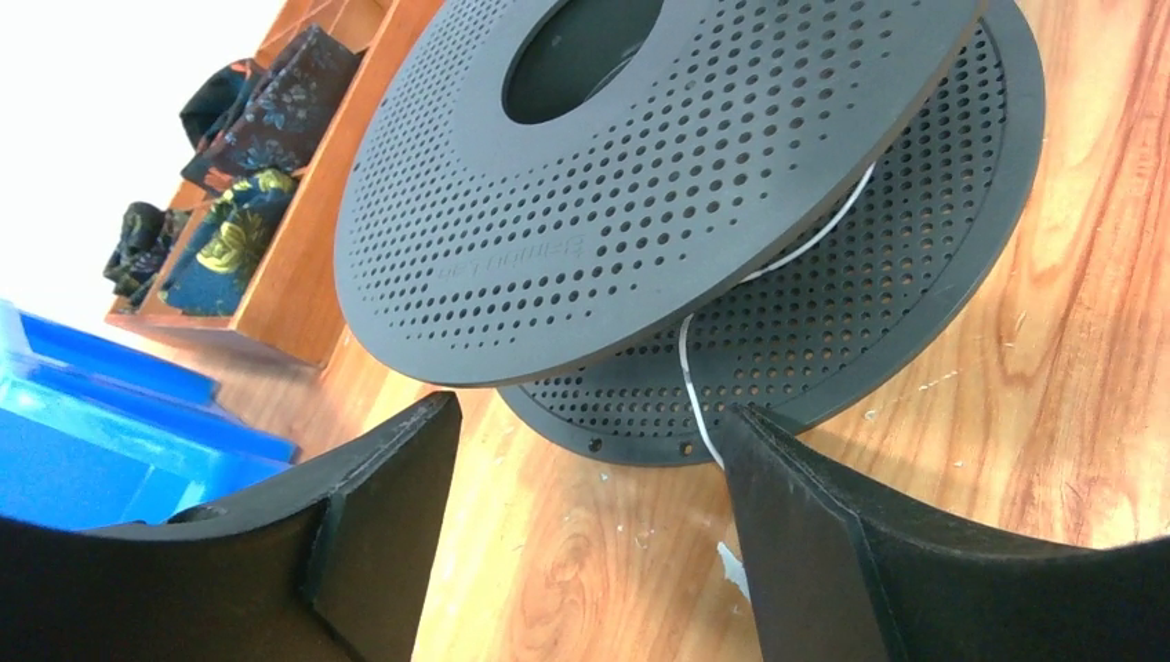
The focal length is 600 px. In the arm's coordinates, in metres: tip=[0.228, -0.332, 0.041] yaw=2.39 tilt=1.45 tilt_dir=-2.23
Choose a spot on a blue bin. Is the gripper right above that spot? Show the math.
Blue bin: at (123, 447)
Where the gripper would land: (592, 411)
Offset right in the picture ≈ -0.154 m
Offset up in the picture ≈ 0.005 m, after correcting for the viewing angle (in raw pixels, the point is below the landing spot)
Picture right, in the arm's axes = (cos(yaw), sin(yaw)) = (cos(2.39), sin(2.39)) = (-0.731, 0.683)
Picture up, in the arm's axes = (-sin(yaw), cos(yaw)) = (-0.683, -0.731)
Move = offset right × picture right + offset up × picture up = -0.154 × (-0.731, 0.683) + 0.005 × (-0.683, -0.731) = (0.109, -0.109) m
New position = tip + move = (0.228, -0.332) + (0.109, -0.109) = (0.337, -0.441) m
Distance to move = √(0.109² + (-0.109)²) = 0.154 m
Lined up (within 0.02 m)? 0.154 ≥ 0.02, so no
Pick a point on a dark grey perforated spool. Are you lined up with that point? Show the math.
Dark grey perforated spool: at (810, 334)
Where the gripper would land: (592, 411)
Offset right in the picture ≈ 0.049 m
Offset up in the picture ≈ 0.019 m
Picture right, in the arm's axes = (cos(yaw), sin(yaw)) = (cos(2.39), sin(2.39)) = (-0.731, 0.683)
Picture up, in the arm's axes = (-sin(yaw), cos(yaw)) = (-0.683, -0.731)
Move = offset right × picture right + offset up × picture up = 0.049 × (-0.731, 0.683) + 0.019 × (-0.683, -0.731) = (-0.049, 0.020) m
New position = tip + move = (0.228, -0.332) + (-0.049, 0.020) = (0.179, -0.312) m
Distance to move = √((-0.049)² + 0.020²) = 0.053 m
Lined up (within 0.02 m)? 0.053 ≥ 0.02, so no
